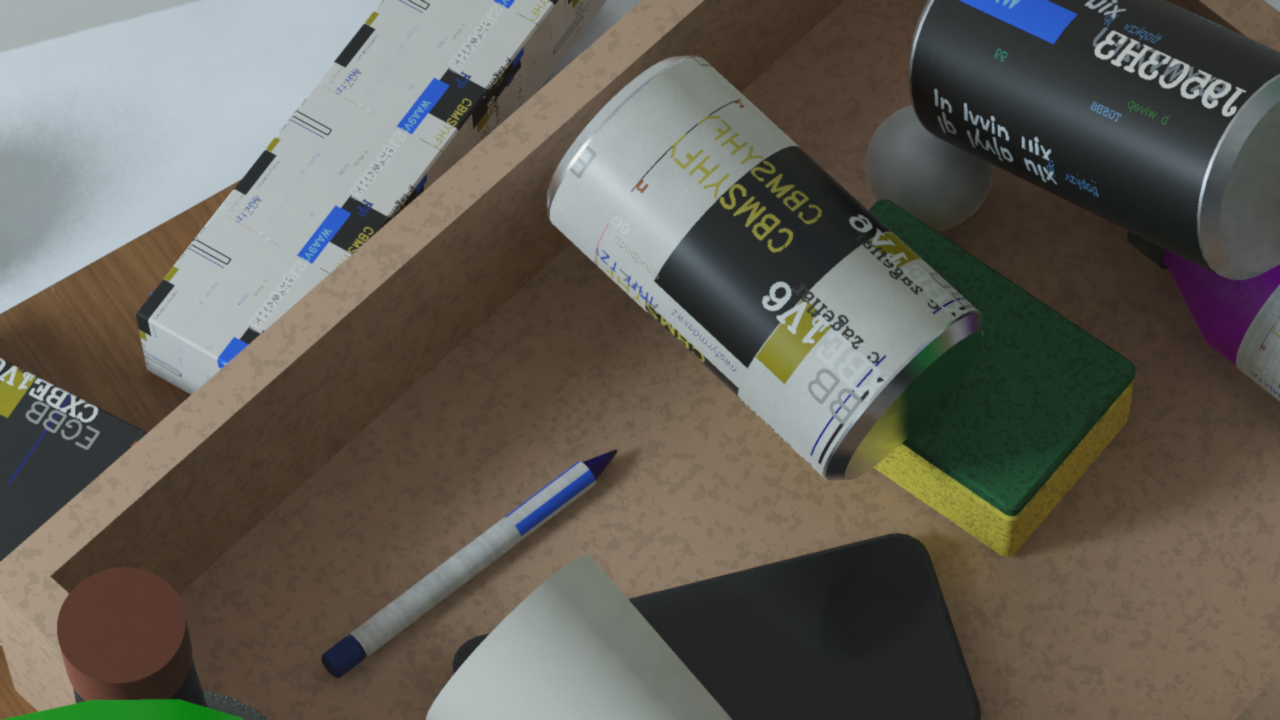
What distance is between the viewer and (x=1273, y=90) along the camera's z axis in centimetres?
141.5

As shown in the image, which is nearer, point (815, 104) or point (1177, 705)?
point (1177, 705)

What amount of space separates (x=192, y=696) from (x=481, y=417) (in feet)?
1.149

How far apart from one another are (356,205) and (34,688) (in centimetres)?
18.0

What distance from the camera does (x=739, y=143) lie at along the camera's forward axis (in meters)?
1.435

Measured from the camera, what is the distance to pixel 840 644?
146.7cm

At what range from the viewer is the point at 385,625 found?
1.472 metres

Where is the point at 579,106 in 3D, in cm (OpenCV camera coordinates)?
(-1.8, -7.6, 148.4)

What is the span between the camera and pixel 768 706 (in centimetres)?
145.8

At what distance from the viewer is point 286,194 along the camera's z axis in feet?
4.973

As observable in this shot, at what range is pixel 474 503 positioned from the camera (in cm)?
150.1

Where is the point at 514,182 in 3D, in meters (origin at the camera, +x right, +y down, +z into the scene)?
(-0.038, -0.053, 1.482)

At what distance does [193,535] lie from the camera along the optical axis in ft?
4.816

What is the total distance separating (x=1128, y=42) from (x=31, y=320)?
0.354 meters

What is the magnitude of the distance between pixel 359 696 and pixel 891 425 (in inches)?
7.06

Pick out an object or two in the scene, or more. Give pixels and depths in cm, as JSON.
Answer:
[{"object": "can", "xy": [763, 266], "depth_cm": 142.1}]

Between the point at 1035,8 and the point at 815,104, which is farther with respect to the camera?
the point at 815,104
